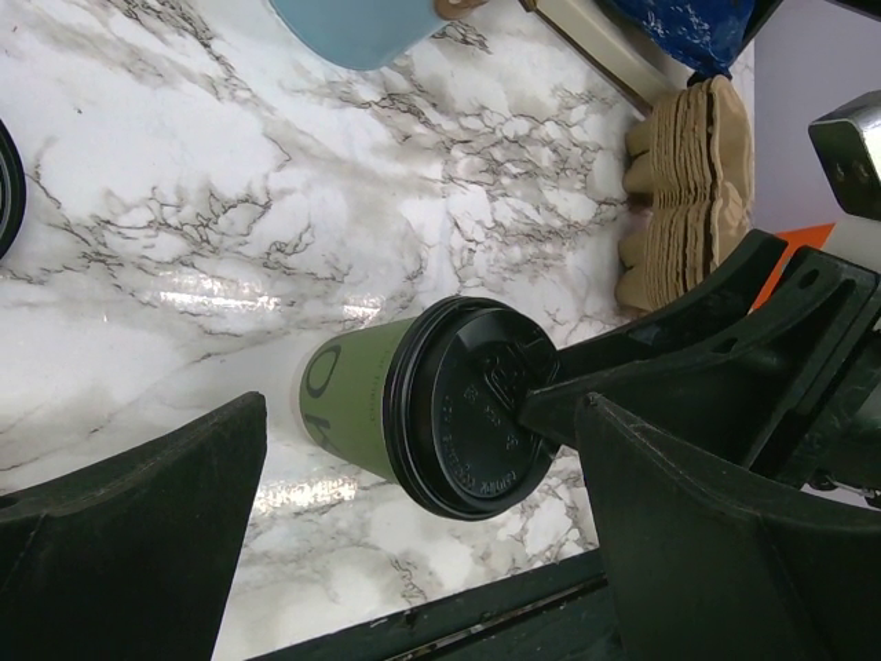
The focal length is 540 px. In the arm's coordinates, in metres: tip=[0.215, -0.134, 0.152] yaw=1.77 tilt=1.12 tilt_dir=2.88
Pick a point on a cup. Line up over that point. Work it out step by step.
Cup: pixel (415, 400)
Going straight down, the gripper lands at: (226, 392)
Gap right in the picture ~ 0.024 m
Gap up in the picture ~ -0.001 m
Picture right, in the arm's axes = (cos(yaw), sin(yaw)) = (cos(1.77), sin(1.77)) = (-0.198, 0.980)
Picture up, in the arm's axes = (-sin(yaw), cos(yaw)) = (-0.980, -0.198)
Move = gap right * picture right + gap up * picture up = 0.024 * (-0.198, 0.980) + (-0.001) * (-0.980, -0.198) = (-0.004, 0.024) m
New position = tip + move = (0.215, -0.134) + (-0.004, 0.024) = (0.211, -0.110) m
Distance to move = sqrt((-0.004)**2 + 0.024**2) = 0.024 m
Lined up already (within 0.02 m)? 0.024 >= 0.02, so no
